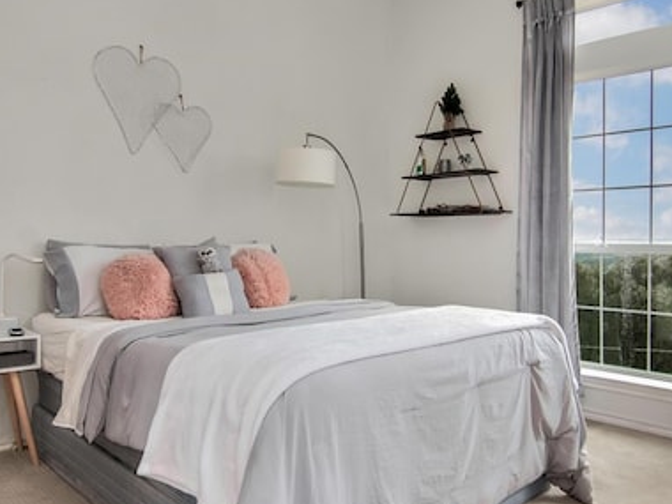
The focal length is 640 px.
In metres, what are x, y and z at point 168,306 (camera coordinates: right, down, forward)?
(-0.77, 0.25, 3.09)

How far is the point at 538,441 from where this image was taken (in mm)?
2386

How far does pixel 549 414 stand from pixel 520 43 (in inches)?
98.1

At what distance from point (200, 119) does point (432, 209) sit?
5.36 feet

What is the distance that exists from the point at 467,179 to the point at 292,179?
1.23 m

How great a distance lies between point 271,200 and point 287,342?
2.27 meters

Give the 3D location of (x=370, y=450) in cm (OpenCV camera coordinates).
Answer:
(10, 55, 180)

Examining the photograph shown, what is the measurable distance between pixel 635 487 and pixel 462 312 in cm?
101

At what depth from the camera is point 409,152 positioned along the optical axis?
4.68 meters

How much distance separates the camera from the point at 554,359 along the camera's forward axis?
244 centimetres

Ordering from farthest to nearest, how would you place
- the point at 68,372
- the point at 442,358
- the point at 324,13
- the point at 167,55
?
the point at 324,13, the point at 167,55, the point at 68,372, the point at 442,358

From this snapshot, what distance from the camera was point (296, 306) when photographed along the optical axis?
3.04 m

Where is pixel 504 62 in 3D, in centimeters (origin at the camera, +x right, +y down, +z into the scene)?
(109, -122, 401)

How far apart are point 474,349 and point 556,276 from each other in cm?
164

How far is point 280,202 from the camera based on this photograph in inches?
169

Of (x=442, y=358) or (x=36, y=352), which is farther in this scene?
(x=36, y=352)

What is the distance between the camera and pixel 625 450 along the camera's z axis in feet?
9.96

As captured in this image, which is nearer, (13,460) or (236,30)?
(13,460)

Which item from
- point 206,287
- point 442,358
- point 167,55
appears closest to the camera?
point 442,358

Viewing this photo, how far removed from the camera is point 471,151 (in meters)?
4.24

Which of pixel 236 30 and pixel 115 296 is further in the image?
pixel 236 30

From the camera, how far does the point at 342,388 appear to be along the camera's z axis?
5.78ft

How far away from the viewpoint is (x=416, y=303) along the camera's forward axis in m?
4.68
